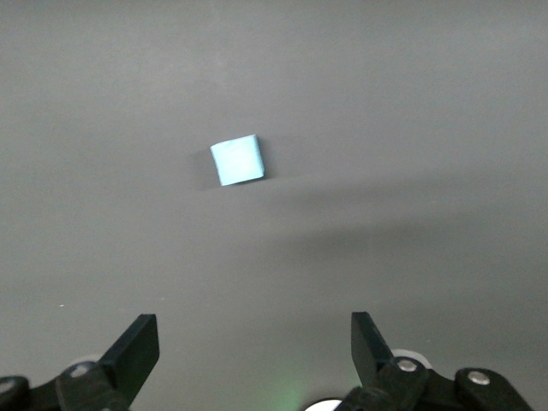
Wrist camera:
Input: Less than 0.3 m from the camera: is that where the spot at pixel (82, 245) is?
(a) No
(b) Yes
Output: (a) No
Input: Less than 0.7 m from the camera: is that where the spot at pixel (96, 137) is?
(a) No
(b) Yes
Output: (b) Yes
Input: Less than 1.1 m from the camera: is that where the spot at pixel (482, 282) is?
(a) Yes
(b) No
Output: (a) Yes
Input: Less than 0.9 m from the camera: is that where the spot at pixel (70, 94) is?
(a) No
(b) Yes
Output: (b) Yes
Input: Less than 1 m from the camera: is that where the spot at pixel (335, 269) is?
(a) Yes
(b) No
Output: (a) Yes
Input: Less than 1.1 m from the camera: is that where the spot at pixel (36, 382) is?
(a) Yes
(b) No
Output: (a) Yes
